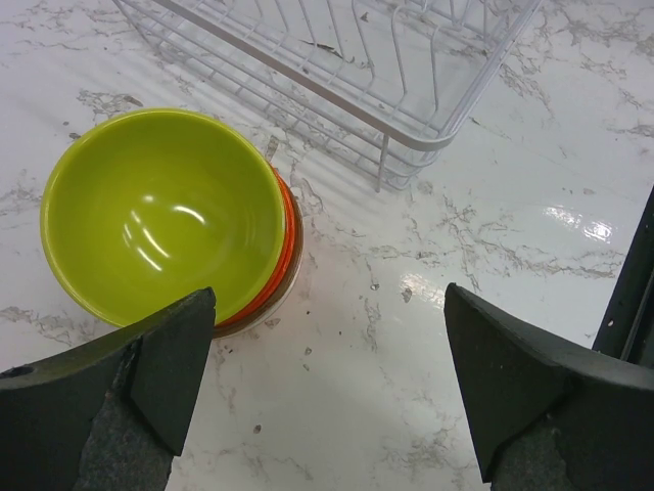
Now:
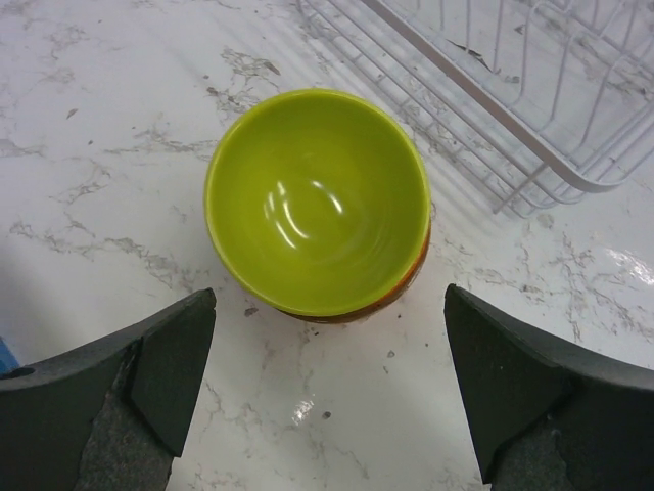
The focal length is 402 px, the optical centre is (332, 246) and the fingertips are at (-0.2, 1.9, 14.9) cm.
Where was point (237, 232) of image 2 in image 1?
[96, 270]
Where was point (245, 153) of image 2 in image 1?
[85, 188]
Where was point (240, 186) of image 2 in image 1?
[89, 222]
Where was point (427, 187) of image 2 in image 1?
[278, 182]
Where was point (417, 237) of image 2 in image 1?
[277, 230]
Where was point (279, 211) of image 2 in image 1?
[140, 237]
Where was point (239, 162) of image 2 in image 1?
[80, 198]
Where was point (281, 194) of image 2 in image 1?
[137, 221]
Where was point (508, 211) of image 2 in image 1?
[386, 186]
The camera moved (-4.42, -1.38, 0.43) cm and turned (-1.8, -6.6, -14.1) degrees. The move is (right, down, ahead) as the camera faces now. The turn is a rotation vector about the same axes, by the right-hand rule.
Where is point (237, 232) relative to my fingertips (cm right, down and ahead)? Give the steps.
Match in image 1: (96, 270)
Lens distortion: small
Corrected for the turn = (96, 270) rotated by (1.8, 6.6, 14.1) degrees = (157, 207)
Disparity in x = 157 − 237 = -80 px
Pixels from centre = 157 − 332 = -175 px
Depth = (focal length × move right − pixels from centre × move ahead) ÷ disparity = (402 × (-4.42) − (-175) × 0.43) ÷ (-80) = (-1776.84 − (-75.25)) ÷ (-80) = -1701.59 ÷ (-80) = 21.3 cm
Right of the camera = (x − centre x) × depth ÷ focal length = (237 − 332) × 21.3 ÷ 402 = -5.0 cm
Down from the camera = (y − centre y) × depth ÷ focal length = (232 − 246) × 21.3 ÷ 402 = -0.7 cm
Offset = (right, down, depth) − fingertips = (-5.0, -0.7, 21.3) − (-0.2, 1.9, 14.9) = (-4.8, -2.6, 6.4) cm
Is that point where the fingertips would close? no
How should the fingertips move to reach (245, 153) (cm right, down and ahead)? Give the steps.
Match in image 1: (85, 188)
Lens distortion: small
Corrected for the turn = (85, 188) rotated by (1.8, 6.6, 14.1) degrees = (164, 129)
Disparity in x = 164 − 245 = -81 px
Pixels from centre = 164 − 332 = -168 px
Depth = (focal length × move right − pixels from centre × move ahead) ÷ disparity = (402 × (-4.42) − (-168) × 0.43) ÷ (-81) = (-1776.84 − (-72.24)) ÷ (-81) = -1704.6 ÷ (-81) = 21.0 cm
Right of the camera = (x − centre x) × depth ÷ focal length = (245 − 332) × 21.0 ÷ 402 = -4.5 cm
Down from the camera = (y − centre y) × depth ÷ focal length = (153 − 246) × 21.0 ÷ 402 = -4.9 cm
Offset = (right, down, depth) − fingertips = (-4.5, -4.9, 21.0) − (-0.2, 1.9, 14.9) = (-4.3, -6.8, 6.1) cm
Is that point where the fingertips would close? no
